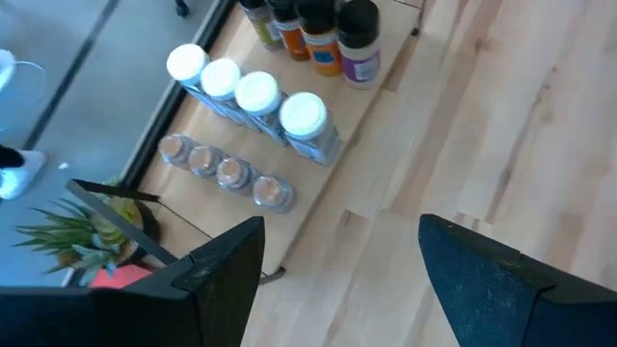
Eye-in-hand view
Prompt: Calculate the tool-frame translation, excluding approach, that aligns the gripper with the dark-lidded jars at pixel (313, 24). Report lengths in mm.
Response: 8 millimetres to the left and 93 millimetres up

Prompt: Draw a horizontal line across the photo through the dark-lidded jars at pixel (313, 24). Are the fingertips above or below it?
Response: below

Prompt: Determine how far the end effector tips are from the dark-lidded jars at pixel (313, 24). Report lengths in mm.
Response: 280 millimetres

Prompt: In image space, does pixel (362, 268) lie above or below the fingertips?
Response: below

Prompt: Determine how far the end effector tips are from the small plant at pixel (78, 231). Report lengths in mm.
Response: 424 millimetres

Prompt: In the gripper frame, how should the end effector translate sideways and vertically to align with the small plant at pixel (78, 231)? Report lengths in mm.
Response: 309 millimetres to the left and 147 millimetres down

